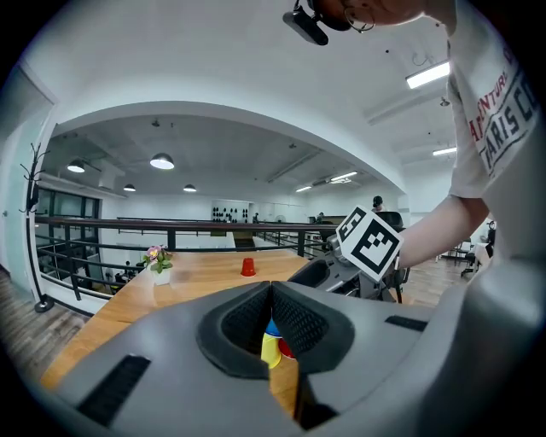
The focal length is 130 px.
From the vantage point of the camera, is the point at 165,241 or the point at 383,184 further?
the point at 165,241

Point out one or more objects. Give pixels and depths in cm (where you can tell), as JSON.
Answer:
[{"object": "red cup", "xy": [286, 348]}, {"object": "wooden table", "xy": [192, 287], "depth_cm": 41.3}, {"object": "yellow cup", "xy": [268, 350]}, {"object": "blue cup", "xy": [271, 329]}]

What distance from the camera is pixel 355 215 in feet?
0.56

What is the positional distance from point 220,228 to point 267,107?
4.429 ft

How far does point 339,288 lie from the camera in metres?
0.15

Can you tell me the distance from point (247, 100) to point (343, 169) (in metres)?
4.77

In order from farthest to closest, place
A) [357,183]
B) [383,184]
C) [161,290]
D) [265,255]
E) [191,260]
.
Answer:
1. [357,183]
2. [383,184]
3. [265,255]
4. [191,260]
5. [161,290]

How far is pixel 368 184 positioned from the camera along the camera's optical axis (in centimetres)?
432.0

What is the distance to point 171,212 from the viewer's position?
494.1 cm

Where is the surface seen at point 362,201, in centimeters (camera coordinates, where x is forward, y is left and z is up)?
(450.5, -366.7, 70.8)

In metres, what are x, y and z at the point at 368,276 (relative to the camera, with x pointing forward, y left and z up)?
(0.129, -0.120, -0.070)

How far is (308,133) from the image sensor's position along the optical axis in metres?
1.36

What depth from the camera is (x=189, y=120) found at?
7.558 ft

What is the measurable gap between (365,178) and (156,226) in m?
6.21

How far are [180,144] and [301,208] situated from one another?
17.217ft

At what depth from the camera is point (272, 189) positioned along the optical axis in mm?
5909

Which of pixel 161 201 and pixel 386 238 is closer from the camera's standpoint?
pixel 386 238

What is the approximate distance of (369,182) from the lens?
429.9 centimetres
